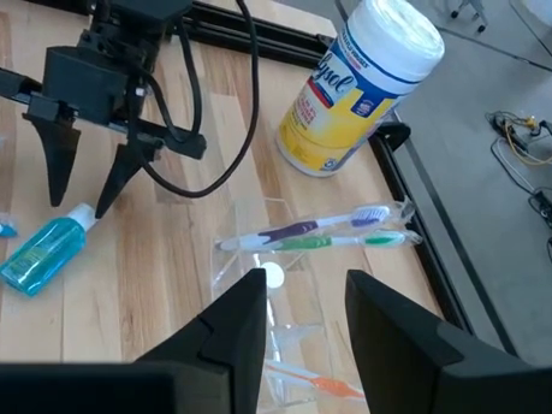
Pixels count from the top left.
To tow the white toothbrush at pixel (369, 216) further from the centre of the photo, which side of it should the rope be tied to, right or left? -> right
If the left and right halves of the photo were swapped, would the green-handled toothbrush at pixel (385, 238) end up in the right half? -> no
